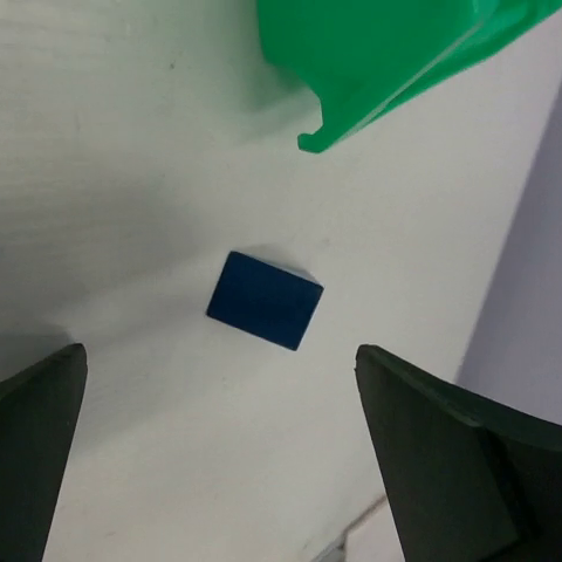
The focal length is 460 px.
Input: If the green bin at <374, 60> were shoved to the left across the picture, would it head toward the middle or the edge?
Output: The middle.
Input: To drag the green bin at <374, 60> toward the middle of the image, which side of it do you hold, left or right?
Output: Left.
